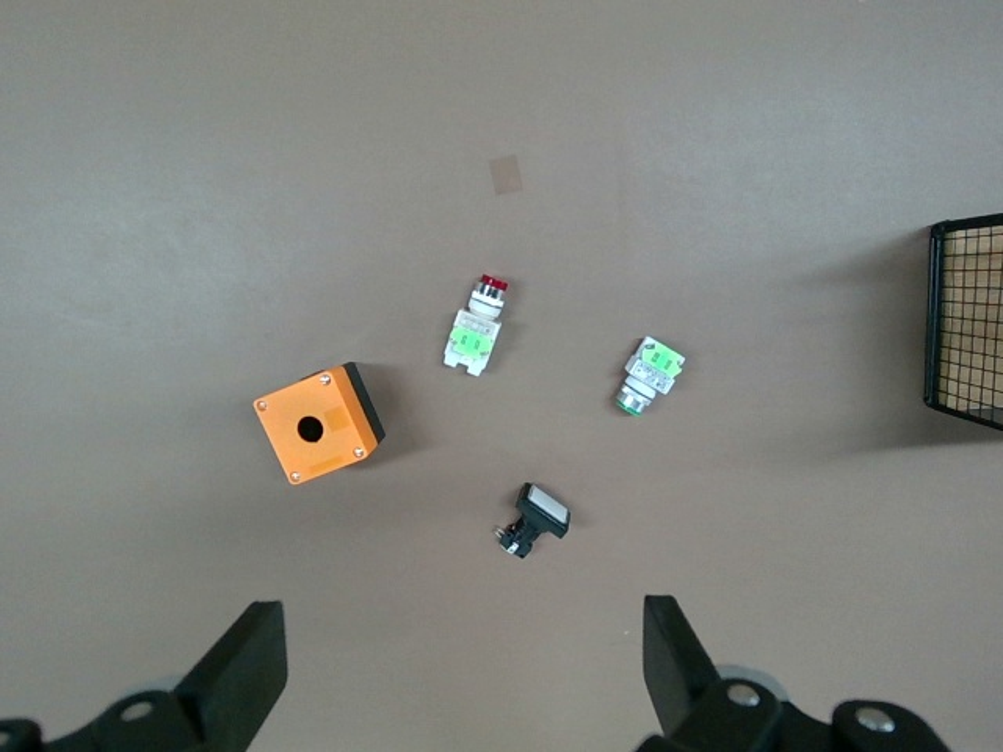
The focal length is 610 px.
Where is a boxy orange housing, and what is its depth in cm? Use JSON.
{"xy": [322, 423], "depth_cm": 49.4}
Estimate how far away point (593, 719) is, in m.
0.59
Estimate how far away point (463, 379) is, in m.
0.54
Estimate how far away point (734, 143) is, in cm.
49.6
